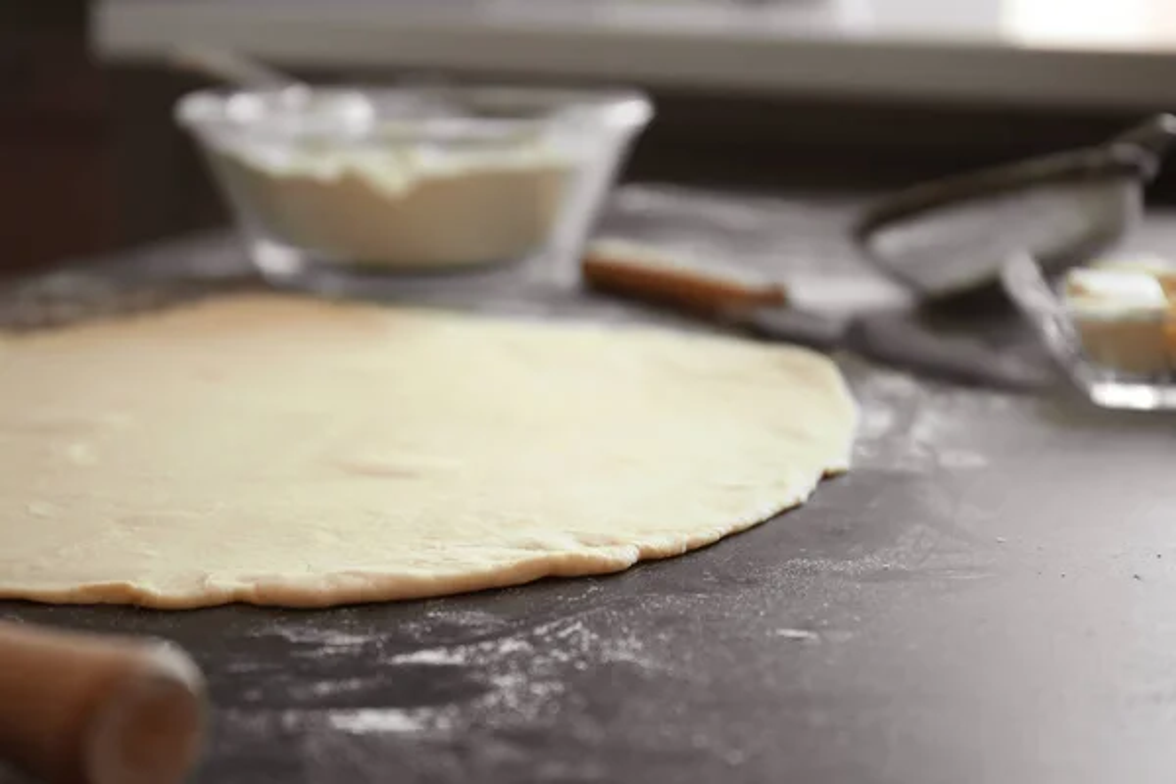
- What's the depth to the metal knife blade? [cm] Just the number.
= 93.0
